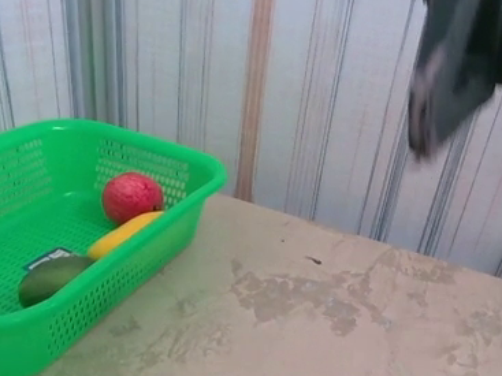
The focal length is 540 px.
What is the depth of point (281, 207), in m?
0.840
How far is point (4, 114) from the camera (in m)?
0.699
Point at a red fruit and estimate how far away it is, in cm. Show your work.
Location: (131, 194)
Edge pixels: (102, 205), (159, 185)
Size in pixels = sqrt((159 - 102)^2 + (205 - 185)^2) = 60 px
Actual size ≈ 7.1 cm
Depth = focal length * actual size / size in pixels = 540 * 7.1 / 60 = 63.9 cm
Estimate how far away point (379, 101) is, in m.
0.716
